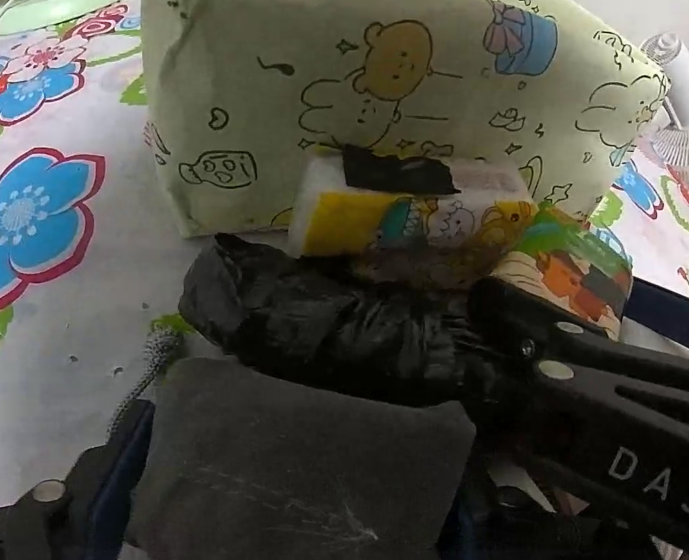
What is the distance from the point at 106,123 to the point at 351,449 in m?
0.201

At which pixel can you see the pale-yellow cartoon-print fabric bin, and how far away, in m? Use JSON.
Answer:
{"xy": [383, 92], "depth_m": 0.106}

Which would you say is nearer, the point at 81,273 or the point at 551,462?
the point at 551,462

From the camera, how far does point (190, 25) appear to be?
0.078 metres

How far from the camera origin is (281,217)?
0.147m

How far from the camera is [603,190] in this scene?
175 mm

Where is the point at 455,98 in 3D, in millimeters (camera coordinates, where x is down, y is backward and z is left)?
(-52, -113, -34)

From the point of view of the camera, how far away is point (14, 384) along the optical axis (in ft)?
0.348

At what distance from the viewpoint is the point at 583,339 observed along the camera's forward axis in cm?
8.7

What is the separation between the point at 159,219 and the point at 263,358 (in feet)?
0.297

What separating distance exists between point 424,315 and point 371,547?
5.7 centimetres

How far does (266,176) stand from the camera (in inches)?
4.90

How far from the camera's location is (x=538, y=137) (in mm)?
137

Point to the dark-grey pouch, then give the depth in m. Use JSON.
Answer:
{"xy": [300, 492], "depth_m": 0.071}

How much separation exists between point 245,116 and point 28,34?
0.333m

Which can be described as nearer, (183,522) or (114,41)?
(183,522)

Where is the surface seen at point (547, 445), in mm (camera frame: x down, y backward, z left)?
(30, -69, -39)

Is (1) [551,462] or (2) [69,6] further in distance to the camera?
(2) [69,6]

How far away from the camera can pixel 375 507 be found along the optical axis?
0.234ft
